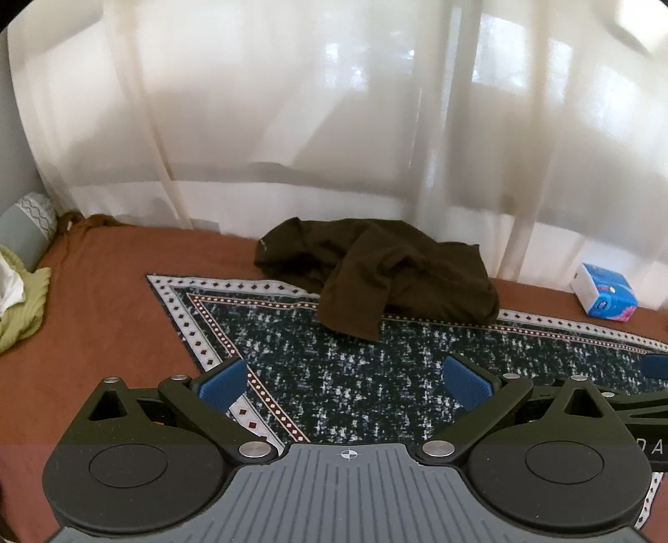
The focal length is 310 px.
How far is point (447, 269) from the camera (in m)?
0.398
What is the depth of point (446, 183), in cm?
43.9
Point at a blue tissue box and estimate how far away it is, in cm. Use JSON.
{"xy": [604, 293], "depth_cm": 42.5}
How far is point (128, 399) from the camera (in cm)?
6.7
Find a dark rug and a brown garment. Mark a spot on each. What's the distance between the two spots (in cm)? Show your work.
Dark rug: pixel (323, 385), depth ≈ 36.5 cm
Brown garment: pixel (365, 266), depth ≈ 37.4 cm
Difference in the image plane ≈ 15.4 cm
Depth difference = 37.4 - 36.5 = 0.9 cm
Straight-line distance = sqrt(difference in the image plane^2 + depth difference^2) = sqrt(15.4^2 + 0.9^2) = 15.4 cm
